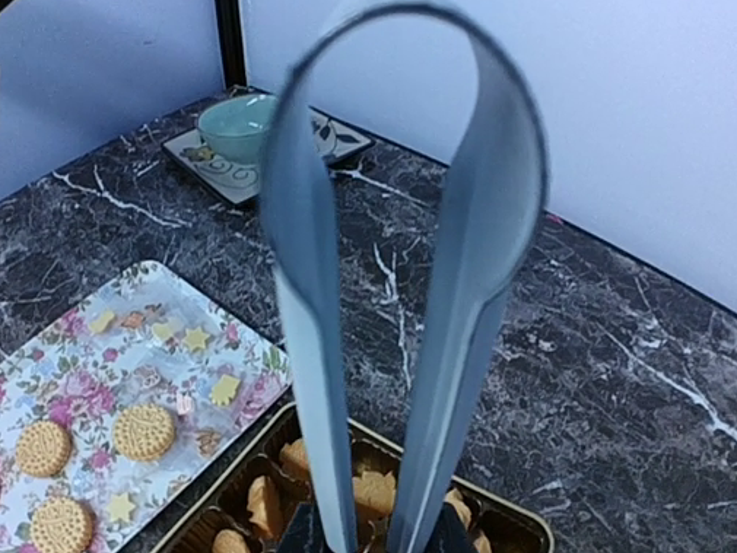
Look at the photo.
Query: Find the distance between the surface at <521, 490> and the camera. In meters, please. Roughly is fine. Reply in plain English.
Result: The estimated depth of the surface at <521, 490> from the camera is 0.31 m.
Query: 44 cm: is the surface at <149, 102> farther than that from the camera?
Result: Yes
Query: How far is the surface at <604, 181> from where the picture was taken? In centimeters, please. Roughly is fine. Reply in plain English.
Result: The surface at <604, 181> appears at a camera distance of 50 cm.
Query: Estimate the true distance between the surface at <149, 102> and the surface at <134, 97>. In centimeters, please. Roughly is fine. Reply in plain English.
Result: A string stretched from the surface at <149, 102> to the surface at <134, 97> would measure 3 cm.
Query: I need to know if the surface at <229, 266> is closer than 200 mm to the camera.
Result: No
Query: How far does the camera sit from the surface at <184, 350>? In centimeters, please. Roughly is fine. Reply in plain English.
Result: The surface at <184, 350> sits 39 cm from the camera.
